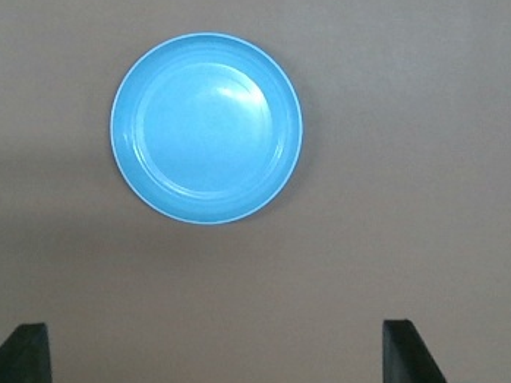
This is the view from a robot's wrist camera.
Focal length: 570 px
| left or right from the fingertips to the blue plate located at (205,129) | left |
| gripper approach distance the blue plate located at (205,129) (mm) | 440 |
